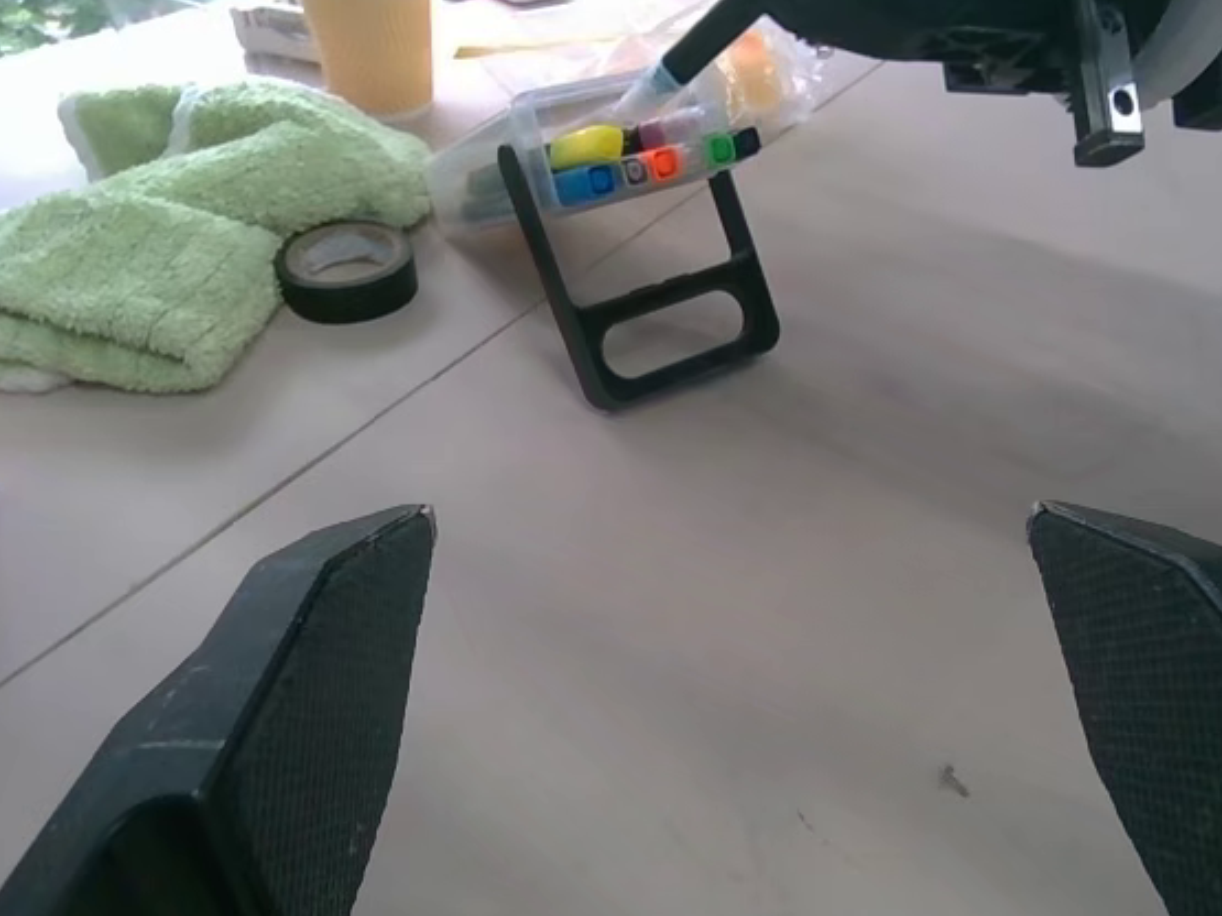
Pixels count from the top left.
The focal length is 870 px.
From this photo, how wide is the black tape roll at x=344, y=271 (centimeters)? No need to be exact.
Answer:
5 cm
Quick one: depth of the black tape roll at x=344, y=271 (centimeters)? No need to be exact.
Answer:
33 cm
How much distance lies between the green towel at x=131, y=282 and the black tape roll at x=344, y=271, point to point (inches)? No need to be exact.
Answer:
3 in
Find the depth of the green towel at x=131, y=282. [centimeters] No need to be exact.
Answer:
28 cm
